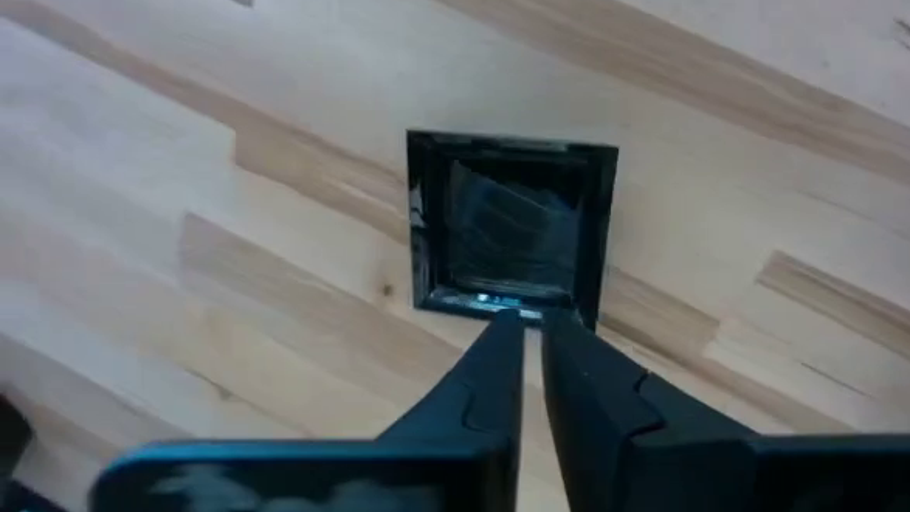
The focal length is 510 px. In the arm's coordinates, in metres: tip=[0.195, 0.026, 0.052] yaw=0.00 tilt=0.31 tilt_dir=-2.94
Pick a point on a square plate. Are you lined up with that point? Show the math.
Square plate: pixel (510, 224)
Spot straight below the gripper: (582, 234)
Gap right in the picture: about -0.024 m
Gap up in the picture: about 0.001 m
Picture right, in the arm's axes = (cos(yaw), sin(yaw)) = (cos(0.00), sin(0.00)) = (1.000, 0.000)
Picture up, in the arm's axes = (-sin(yaw), cos(yaw)) = (0.000, 1.000)
Move = gap right * picture right + gap up * picture up = -0.024 * (1.000, 0.000) + 0.001 * (0.000, 1.000) = (-0.024, 0.001) m
New position = tip + move = (0.195, 0.026) + (-0.024, 0.001) = (0.171, 0.027) m
Length of the move = sqrt((-0.024)^2 + 0.001^2) = 0.024 m
Lined up (within 0.02 m)? 0.024 >= 0.02, so no
